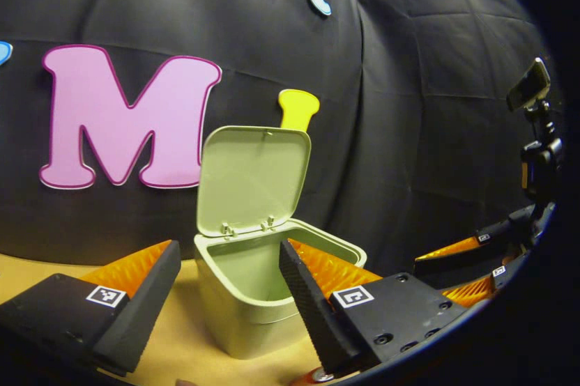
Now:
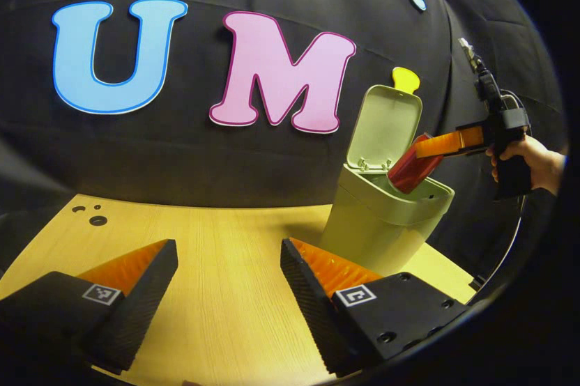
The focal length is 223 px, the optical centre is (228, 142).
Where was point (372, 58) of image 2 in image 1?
[249, 83]
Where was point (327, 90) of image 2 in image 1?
[183, 134]
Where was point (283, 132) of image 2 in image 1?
[134, 190]
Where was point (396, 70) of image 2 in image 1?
[284, 93]
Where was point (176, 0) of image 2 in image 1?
[3, 41]
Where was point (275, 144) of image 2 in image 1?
[128, 205]
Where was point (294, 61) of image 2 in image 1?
[131, 102]
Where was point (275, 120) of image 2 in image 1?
[117, 179]
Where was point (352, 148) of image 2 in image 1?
[201, 214]
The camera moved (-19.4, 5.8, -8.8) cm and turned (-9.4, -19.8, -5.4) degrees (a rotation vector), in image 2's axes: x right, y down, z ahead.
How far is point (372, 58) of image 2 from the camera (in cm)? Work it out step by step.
Match in image 1: (249, 83)
Lens distortion: too large to triangulate
Depth by eye ≈ 53.5 cm
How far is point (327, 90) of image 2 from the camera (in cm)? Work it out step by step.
Match in image 1: (183, 134)
Lens distortion: too large to triangulate
Depth by eye ≈ 53.5 cm
